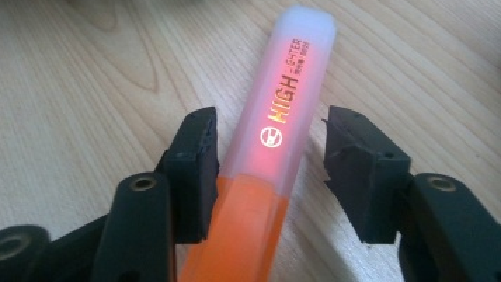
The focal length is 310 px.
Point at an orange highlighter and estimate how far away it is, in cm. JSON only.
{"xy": [230, 257], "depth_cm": 7.3}
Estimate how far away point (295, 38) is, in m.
0.119
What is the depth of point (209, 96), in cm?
12.4
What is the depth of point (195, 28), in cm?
14.1
